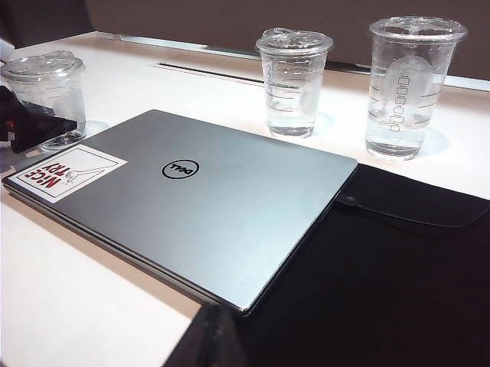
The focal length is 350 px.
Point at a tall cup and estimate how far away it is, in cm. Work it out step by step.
Location: (409, 85)
Opposite edges: (412, 157), (418, 17)
Span in pixels = √((418 − 412)² + (157 − 17)²) = 140 px
Actual span ≈ 15.4 cm
Depth = focal length × actual span ÷ span in pixels = 350 × 15.4 ÷ 140 = 38.5 cm
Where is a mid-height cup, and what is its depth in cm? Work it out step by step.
Location: (292, 80)
Opposite edges: (282, 135), (295, 31)
Span in pixels = √((295 − 282)² + (135 − 31)²) = 105 px
Actual span ≈ 13.0 cm
Depth = focal length × actual span ÷ span in pixels = 350 × 13.0 ÷ 105 = 43.3 cm
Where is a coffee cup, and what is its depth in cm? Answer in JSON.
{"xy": [48, 95], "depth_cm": 42.6}
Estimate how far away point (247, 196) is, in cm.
33.1
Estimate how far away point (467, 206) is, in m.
0.330
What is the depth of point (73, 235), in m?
0.325
